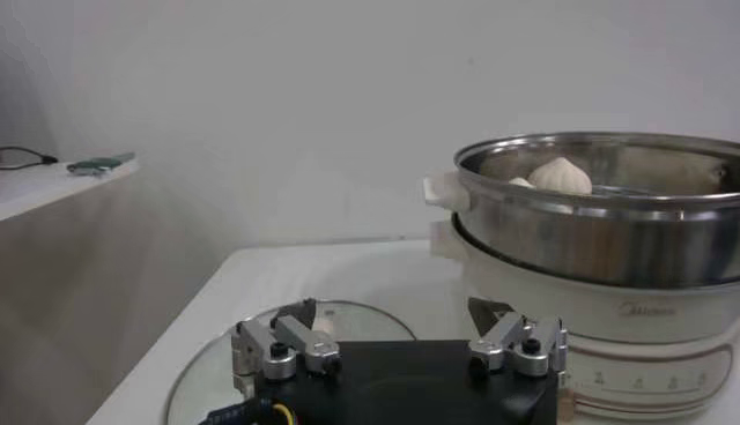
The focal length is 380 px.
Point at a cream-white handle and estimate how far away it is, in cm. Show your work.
Location: (445, 194)
Endpoints: (424, 192), (467, 192)
Span in the image = 467 − 424 = 43 px
True span ≈ 4.4 cm
Depth = focal length × true span ÷ span in the image = 380 × 4.4 ÷ 43 = 38.9 cm
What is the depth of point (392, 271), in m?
0.655
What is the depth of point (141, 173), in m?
0.750
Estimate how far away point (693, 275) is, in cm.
28.1
